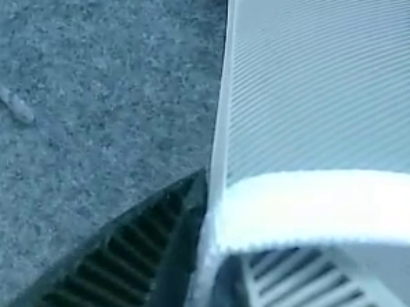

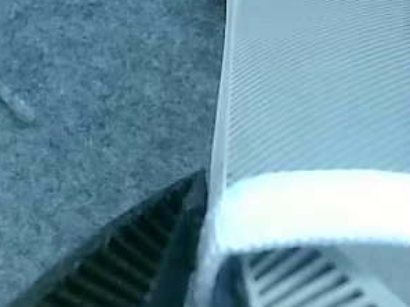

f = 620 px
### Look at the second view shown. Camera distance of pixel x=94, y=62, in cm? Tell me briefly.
It's about 29.4 cm away.

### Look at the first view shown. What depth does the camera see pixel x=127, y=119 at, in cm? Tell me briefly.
That's 28.8 cm.

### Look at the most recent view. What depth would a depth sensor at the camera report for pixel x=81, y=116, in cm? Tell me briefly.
Depth: 29.2 cm.

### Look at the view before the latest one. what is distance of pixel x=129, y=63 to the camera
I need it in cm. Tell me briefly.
29.1 cm from the camera.

